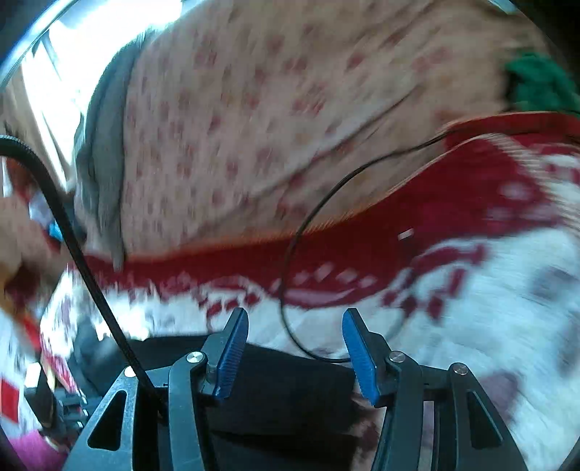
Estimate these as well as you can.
The camera is separated from the point at 125,170 by 44.1 centimetres.
The depth of the point at 381,302 minus the depth of the point at 421,327 comes out to 4.7 centimetres.
From where the picture was taken, the point at 400,115 is about 21.5 centimetres away.
Between the point at 332,284 and the point at 323,213, the greater distance from the camera belongs to the point at 323,213.
Looking through the camera, the point at 231,195 is about 34.7 centimetres away.
As the crow flies, the point at 421,327 to the point at 332,284 is 11.6 centimetres.
